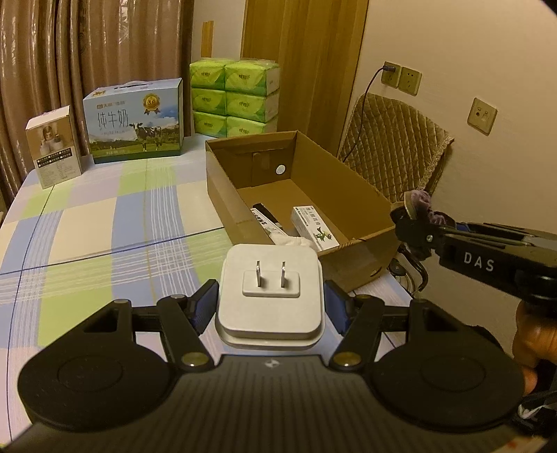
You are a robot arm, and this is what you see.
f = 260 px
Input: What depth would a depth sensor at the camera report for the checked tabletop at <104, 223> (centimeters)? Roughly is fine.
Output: 45cm.
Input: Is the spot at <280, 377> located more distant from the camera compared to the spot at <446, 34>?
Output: No.
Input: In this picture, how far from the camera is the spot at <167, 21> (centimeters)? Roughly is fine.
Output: 104cm.
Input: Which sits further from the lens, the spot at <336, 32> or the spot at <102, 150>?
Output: The spot at <336, 32>.
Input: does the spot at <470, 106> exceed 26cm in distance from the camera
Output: Yes.
